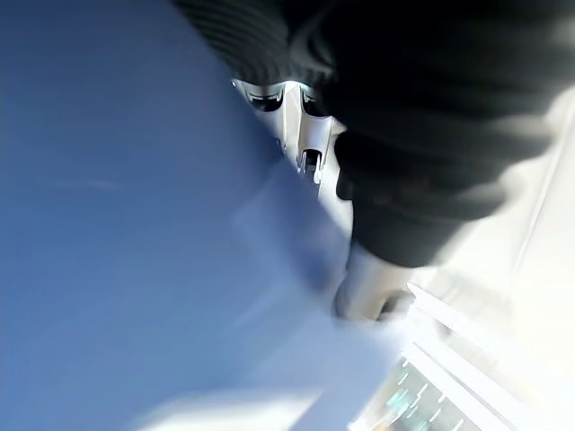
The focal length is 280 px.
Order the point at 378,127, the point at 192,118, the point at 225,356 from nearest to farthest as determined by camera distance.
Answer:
1. the point at 378,127
2. the point at 192,118
3. the point at 225,356

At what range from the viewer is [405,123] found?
6.1 cm

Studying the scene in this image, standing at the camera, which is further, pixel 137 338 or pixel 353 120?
pixel 137 338

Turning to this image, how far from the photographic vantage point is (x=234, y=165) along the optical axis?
0.10 meters

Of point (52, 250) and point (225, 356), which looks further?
point (225, 356)

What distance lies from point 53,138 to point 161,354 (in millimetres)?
74

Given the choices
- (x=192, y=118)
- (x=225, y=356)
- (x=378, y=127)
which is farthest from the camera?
(x=225, y=356)

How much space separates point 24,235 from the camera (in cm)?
7.4

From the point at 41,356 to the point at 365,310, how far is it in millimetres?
97

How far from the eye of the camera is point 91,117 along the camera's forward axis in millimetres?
78

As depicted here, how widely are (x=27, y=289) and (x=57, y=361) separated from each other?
2.4cm

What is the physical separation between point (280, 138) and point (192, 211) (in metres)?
0.04

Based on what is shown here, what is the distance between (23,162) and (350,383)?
0.17 meters

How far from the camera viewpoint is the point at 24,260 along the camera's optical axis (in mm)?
75

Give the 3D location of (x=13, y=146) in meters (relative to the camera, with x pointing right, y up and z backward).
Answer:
(-0.070, 0.021, -0.071)

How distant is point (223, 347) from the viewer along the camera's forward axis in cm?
11.0

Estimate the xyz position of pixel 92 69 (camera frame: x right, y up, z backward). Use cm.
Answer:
(-5.4, 4.3, -7.6)

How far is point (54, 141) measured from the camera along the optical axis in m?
0.07

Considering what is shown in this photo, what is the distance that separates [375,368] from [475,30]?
0.537 feet

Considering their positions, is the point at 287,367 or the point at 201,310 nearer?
the point at 201,310

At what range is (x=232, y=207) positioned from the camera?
10.2 centimetres

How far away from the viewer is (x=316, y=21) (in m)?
0.07

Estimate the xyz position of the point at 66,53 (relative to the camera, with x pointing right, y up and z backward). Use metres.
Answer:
(-0.058, 0.046, -0.073)
